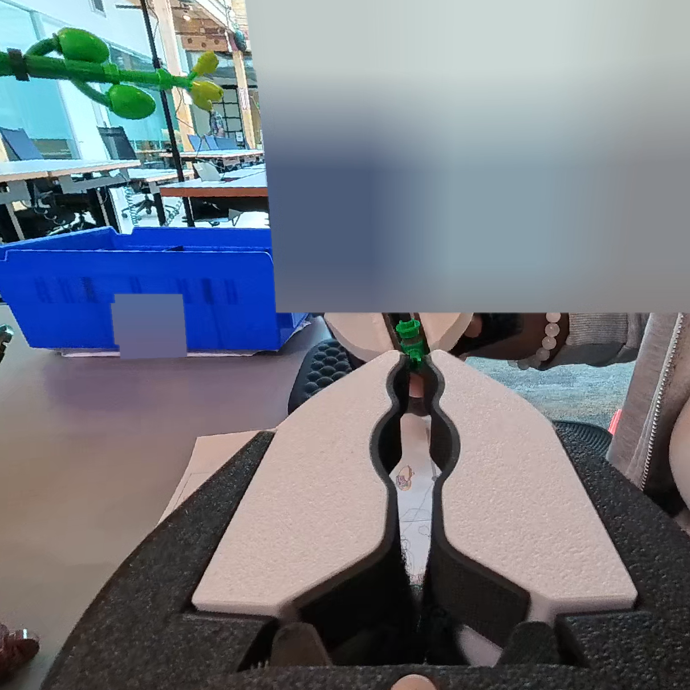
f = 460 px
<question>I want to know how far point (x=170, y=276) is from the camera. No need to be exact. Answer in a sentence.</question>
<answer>Point (x=170, y=276) has a depth from the camera of 48 cm.</answer>
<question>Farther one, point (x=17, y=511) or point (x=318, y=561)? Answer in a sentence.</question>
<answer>Between point (x=17, y=511) and point (x=318, y=561), the more distant from the lens is point (x=17, y=511).</answer>
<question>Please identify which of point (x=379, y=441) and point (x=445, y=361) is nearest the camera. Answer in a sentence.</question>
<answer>Measured from the camera, the closer of point (x=379, y=441) and point (x=445, y=361) is point (x=379, y=441).</answer>
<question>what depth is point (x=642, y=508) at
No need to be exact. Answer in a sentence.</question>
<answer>Seen from the camera, point (x=642, y=508) lies at a depth of 7 cm.</answer>
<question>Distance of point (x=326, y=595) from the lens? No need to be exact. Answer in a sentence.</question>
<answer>The camera is separated from point (x=326, y=595) by 6 cm.</answer>
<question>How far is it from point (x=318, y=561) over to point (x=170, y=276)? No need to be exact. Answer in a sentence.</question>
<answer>distance from point (x=318, y=561) to point (x=170, y=276) is roughly 45 cm</answer>
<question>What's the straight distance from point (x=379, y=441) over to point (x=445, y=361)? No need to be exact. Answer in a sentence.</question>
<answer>distance from point (x=379, y=441) to point (x=445, y=361) is roughly 3 cm</answer>
